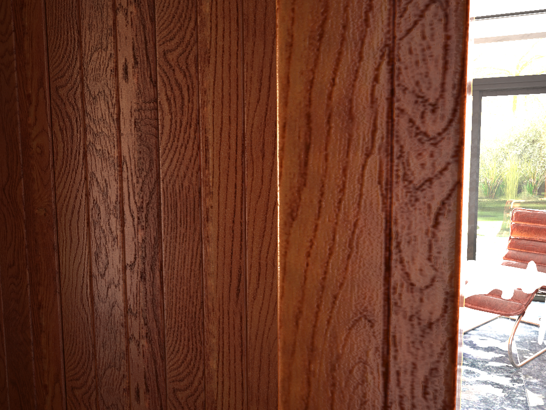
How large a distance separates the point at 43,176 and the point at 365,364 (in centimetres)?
120

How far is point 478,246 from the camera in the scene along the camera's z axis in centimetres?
452

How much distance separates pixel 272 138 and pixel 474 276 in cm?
271

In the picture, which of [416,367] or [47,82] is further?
[47,82]

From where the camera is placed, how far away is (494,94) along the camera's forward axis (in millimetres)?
4337

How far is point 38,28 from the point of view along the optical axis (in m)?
1.29

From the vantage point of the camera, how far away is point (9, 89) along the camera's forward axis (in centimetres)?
135

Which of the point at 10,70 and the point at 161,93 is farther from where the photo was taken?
the point at 10,70

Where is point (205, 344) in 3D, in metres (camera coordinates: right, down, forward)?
(-0.17, 0.35, 1.17)

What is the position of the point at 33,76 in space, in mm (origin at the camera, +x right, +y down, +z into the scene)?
(-664, -355, 1310)

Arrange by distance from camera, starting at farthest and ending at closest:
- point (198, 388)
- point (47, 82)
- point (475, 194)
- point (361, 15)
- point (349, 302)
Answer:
point (475, 194), point (47, 82), point (198, 388), point (349, 302), point (361, 15)

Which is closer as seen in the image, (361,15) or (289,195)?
(361,15)

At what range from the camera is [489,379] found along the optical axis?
9.26ft

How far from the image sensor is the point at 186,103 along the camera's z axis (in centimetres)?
113

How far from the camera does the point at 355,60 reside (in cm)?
38

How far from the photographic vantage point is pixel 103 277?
4.20 feet

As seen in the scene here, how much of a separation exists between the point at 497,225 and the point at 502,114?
103 centimetres

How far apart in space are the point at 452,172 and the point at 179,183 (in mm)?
879

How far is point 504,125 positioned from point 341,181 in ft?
14.8

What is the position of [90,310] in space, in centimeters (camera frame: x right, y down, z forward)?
(-50, 29, 131)

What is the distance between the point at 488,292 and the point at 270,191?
256 centimetres

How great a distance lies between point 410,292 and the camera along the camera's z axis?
38cm

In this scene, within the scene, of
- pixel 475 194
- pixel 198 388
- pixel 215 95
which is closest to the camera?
pixel 215 95
